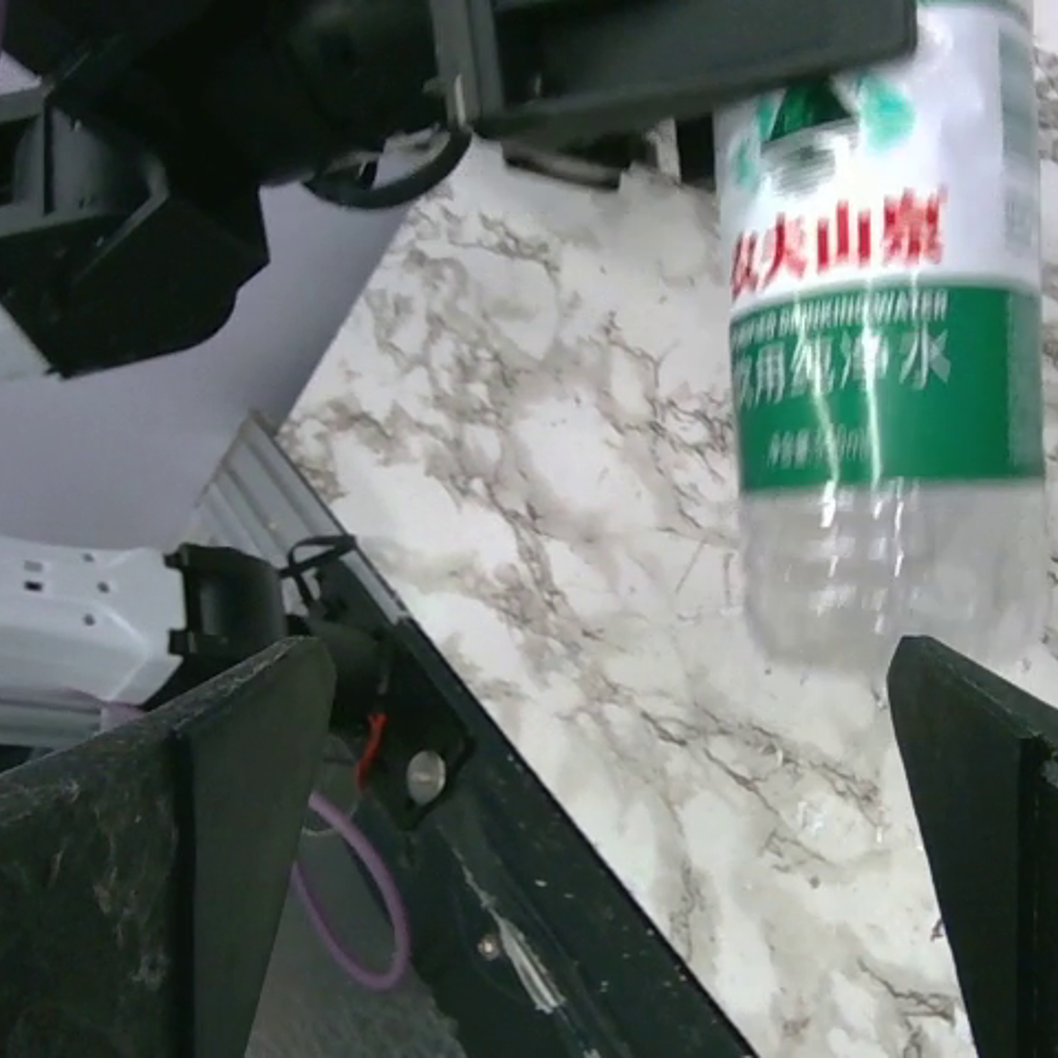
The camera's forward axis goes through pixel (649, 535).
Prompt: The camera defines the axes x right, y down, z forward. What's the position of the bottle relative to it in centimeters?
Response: (4.2, -6.9, 17.4)

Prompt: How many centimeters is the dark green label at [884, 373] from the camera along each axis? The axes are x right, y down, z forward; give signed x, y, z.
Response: (4.3, -2.9, 17.4)

